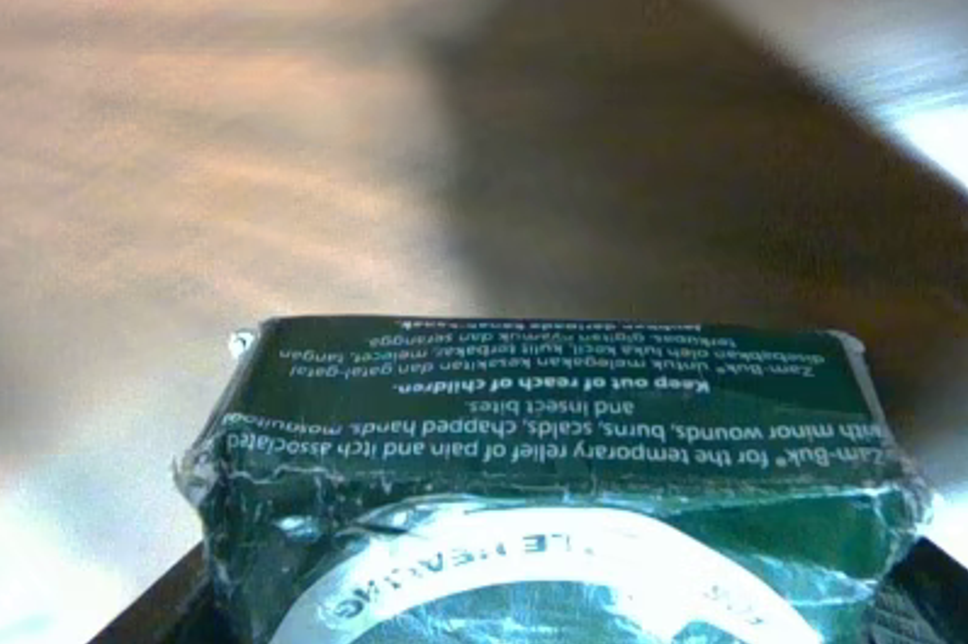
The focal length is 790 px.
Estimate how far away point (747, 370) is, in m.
0.069
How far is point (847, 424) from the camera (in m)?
0.065
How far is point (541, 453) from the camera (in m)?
0.062
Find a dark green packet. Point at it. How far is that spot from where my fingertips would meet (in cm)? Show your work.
Where the fingertips would meet: at (516, 556), depth ≈ 9.5 cm
Dark green packet: at (543, 511), depth ≈ 5.9 cm
Forward = object depth - fingertip depth = 5.9 - 9.5 = -3.6 cm
Right of the fingertips ≈ 0.2 cm
Down from the fingertips ≈ -1.6 cm
Distance = √(forward² + right² + down²) = √((-3.6)² + 0.2² + (-1.6)²) = 3.9 cm
